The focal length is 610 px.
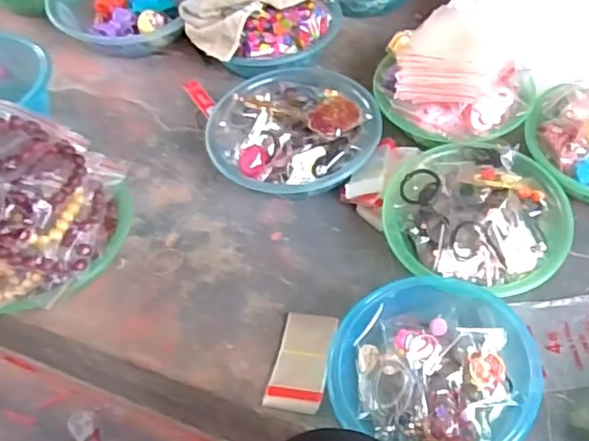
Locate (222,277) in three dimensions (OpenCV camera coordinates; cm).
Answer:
(-8.4, 7.7, 82.2)

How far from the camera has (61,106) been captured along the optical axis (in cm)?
105.3

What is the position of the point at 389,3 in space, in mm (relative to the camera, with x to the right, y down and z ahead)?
(181, -389, 1127)

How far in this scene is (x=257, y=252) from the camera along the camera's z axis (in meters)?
0.839

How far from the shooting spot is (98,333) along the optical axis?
78.6cm

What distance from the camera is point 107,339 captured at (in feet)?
2.559

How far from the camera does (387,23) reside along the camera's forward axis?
3.725 feet

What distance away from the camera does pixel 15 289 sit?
76.1 centimetres

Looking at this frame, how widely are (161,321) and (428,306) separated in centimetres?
33.0

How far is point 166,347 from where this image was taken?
30.24 inches

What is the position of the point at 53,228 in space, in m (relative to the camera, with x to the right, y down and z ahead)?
(-0.258, 0.013, 0.750)

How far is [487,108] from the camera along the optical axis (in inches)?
32.31

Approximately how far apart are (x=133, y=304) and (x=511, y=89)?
1.975 ft

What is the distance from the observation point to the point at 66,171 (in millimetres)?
783
